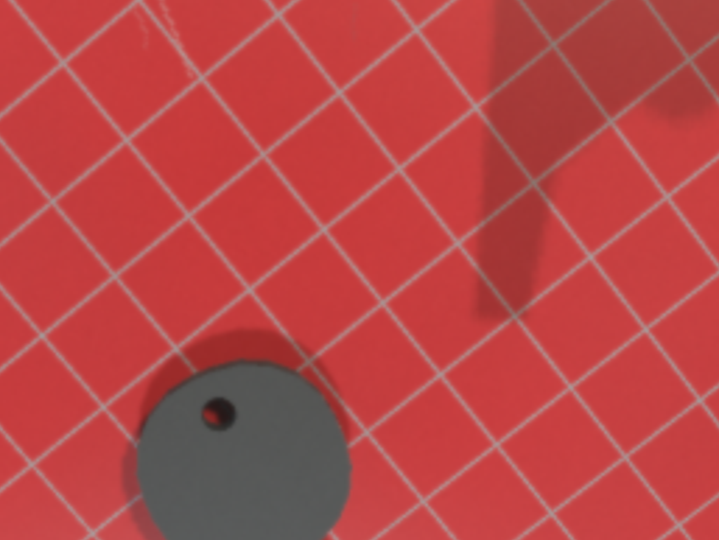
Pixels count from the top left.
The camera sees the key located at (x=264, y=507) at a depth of 12.6 centimeters.
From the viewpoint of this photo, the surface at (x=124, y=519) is 12.8 centimeters away.
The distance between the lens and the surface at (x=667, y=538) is 13.6 centimeters.
